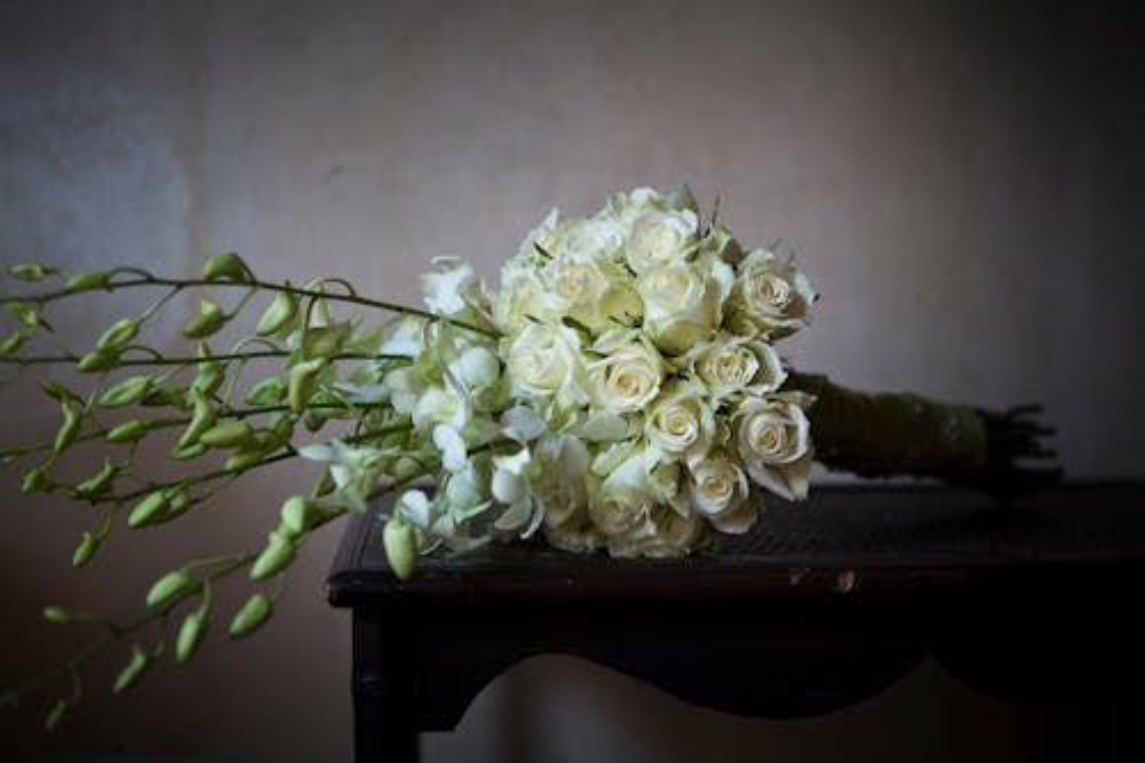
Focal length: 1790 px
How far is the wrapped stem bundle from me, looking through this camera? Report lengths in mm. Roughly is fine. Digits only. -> 1160
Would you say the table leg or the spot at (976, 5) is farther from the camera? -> spot at (976, 5)
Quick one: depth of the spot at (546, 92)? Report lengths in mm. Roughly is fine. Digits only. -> 1389
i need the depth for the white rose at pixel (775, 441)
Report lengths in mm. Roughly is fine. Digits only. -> 893
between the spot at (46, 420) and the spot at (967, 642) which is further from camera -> spot at (46, 420)
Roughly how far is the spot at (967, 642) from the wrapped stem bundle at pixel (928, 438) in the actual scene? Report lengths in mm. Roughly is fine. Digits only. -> 237
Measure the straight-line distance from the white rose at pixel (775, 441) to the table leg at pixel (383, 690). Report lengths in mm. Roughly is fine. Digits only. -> 230
